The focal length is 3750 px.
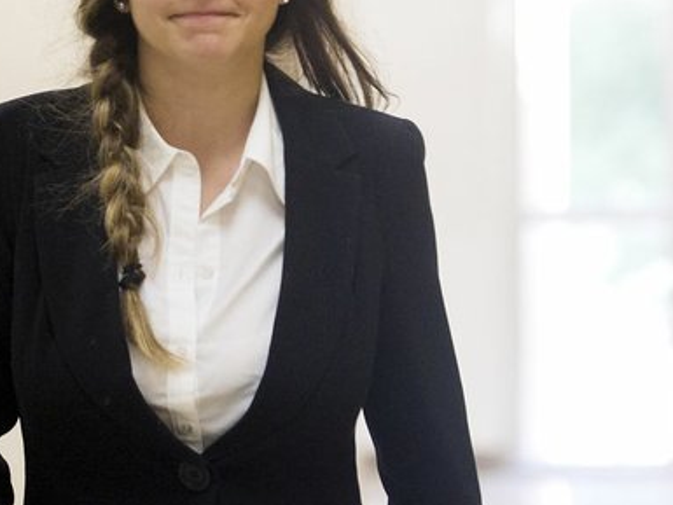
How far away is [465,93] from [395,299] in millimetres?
13504

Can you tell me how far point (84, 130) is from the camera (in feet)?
11.2

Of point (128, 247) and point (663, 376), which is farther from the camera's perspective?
point (663, 376)

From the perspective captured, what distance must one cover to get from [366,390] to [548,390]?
14.3 meters

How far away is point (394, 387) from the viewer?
3.57 m

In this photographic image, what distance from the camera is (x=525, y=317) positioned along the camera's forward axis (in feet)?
57.7

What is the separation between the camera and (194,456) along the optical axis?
3318 mm

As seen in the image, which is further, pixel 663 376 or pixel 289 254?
pixel 663 376

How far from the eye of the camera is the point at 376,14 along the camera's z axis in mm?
16865

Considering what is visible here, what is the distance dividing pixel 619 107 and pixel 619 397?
4.48 ft

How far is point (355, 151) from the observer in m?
3.57

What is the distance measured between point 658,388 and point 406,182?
46.4 ft

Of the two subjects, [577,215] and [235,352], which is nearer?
[235,352]

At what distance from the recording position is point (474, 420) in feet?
56.6

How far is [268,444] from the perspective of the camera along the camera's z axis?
334cm

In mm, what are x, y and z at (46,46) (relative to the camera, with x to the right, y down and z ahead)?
(-471, -335, 6096)

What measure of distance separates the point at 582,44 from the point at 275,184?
46.8 feet

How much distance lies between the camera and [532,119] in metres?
17.7

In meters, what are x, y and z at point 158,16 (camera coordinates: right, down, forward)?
(-0.16, -0.21, 3.40)

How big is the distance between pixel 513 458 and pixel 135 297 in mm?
14155

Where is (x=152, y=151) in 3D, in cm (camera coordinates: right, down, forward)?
(-17, -9, 348)
